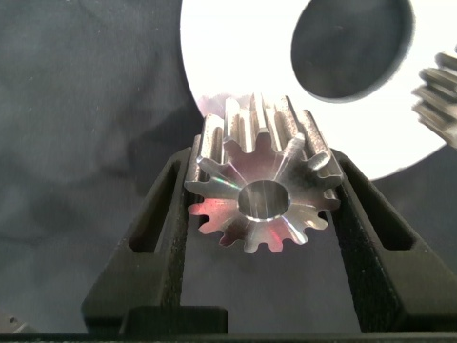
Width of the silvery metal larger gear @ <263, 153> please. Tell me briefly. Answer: Side to side, the width of the silvery metal larger gear @ <263, 153> is about 47 millimetres.
